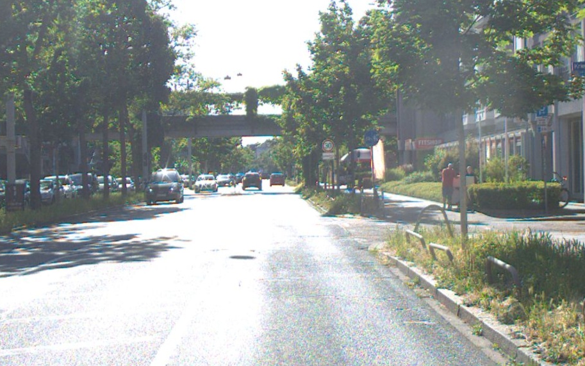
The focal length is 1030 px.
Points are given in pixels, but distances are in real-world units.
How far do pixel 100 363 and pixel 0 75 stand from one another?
24412 millimetres

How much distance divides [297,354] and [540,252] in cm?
439

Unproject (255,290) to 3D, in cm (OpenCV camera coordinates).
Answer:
(-49, 137, 1384)

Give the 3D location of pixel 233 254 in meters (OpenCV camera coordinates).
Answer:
(-1.10, 1.27, 19.32)

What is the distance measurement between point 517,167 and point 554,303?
34.8 m

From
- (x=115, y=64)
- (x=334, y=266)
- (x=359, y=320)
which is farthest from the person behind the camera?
(x=115, y=64)

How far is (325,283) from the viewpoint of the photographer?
47.7ft

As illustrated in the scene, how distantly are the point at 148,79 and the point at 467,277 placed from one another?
44153 millimetres

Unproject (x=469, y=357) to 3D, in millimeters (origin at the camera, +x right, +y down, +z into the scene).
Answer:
(1511, 1423, 8853)

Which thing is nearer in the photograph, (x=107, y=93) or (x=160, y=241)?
(x=160, y=241)

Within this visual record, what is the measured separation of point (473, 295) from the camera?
463 inches

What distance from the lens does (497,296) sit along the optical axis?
36.2ft

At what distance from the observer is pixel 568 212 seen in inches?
1275

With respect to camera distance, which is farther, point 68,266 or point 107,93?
point 107,93

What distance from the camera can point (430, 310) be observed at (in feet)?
38.8

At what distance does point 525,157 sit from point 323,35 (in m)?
11.3

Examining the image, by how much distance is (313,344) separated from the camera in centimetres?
949

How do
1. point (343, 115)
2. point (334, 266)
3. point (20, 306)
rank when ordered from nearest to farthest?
point (20, 306)
point (334, 266)
point (343, 115)

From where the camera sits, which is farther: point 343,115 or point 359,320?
point 343,115

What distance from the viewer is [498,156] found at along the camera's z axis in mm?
43869

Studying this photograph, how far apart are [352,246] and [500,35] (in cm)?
602

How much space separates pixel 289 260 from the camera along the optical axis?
714 inches

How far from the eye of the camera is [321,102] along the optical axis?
149 feet
